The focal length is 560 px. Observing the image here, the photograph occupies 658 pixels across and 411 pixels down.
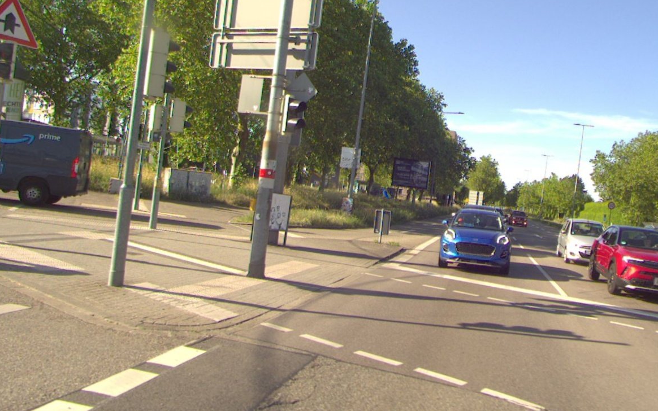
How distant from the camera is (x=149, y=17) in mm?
7145

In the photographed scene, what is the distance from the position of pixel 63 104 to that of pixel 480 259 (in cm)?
4118

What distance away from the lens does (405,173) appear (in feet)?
185

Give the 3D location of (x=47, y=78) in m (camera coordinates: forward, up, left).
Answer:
(43.20, 8.90, 20.20)

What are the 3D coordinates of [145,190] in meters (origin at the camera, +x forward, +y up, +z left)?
(25.89, 0.64, 7.99)

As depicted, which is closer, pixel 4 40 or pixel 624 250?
pixel 4 40

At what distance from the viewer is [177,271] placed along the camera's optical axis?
909cm

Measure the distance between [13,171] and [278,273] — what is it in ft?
32.3

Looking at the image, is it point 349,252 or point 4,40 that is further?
point 349,252

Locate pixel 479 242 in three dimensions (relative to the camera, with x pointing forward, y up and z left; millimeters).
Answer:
(13147, -869, -3641)

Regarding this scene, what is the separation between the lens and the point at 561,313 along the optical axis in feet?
29.2

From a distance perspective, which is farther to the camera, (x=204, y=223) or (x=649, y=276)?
(x=204, y=223)

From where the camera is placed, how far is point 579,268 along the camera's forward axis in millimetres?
17491

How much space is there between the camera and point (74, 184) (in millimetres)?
16526

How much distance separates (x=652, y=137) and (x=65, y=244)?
7385cm

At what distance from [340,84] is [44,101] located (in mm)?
23843

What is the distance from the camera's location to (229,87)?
2851cm

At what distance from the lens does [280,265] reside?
36.8 ft

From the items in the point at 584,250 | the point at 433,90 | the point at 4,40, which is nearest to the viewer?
the point at 4,40

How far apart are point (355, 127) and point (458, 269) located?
69.7 ft

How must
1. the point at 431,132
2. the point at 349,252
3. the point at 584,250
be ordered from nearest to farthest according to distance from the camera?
the point at 349,252 < the point at 584,250 < the point at 431,132

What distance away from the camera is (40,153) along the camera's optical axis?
16.3 m

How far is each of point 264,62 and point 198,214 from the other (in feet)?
44.2
